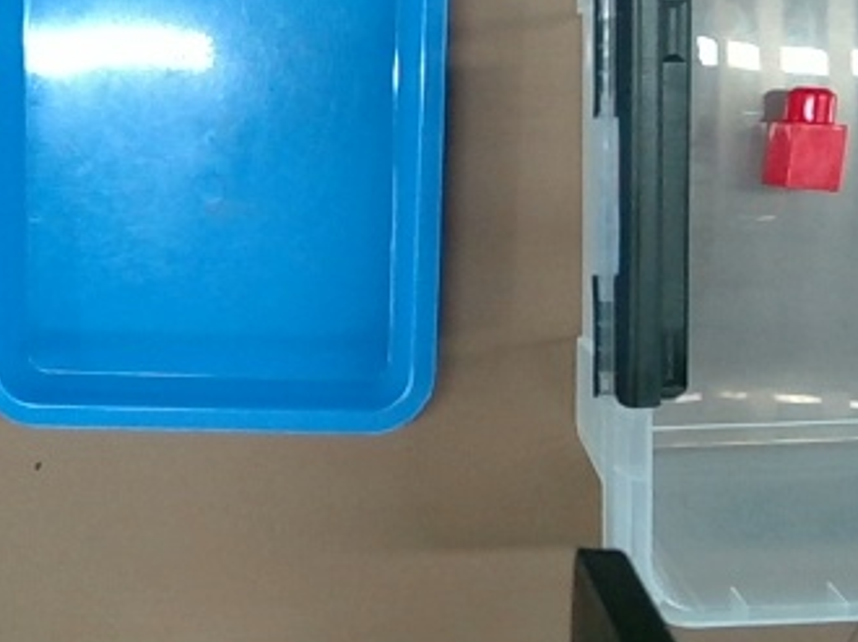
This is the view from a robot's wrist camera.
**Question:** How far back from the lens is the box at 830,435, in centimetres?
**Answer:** The box at 830,435 sits about 61.4 centimetres away.

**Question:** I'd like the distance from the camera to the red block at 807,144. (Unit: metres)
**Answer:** It's about 0.556 metres away.

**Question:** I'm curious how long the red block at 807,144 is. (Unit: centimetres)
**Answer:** I make the red block at 807,144 about 5.6 centimetres.

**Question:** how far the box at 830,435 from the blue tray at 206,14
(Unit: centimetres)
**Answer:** Estimated: 45.4 centimetres.

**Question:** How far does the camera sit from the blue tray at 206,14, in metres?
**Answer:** The blue tray at 206,14 sits about 0.581 metres away.

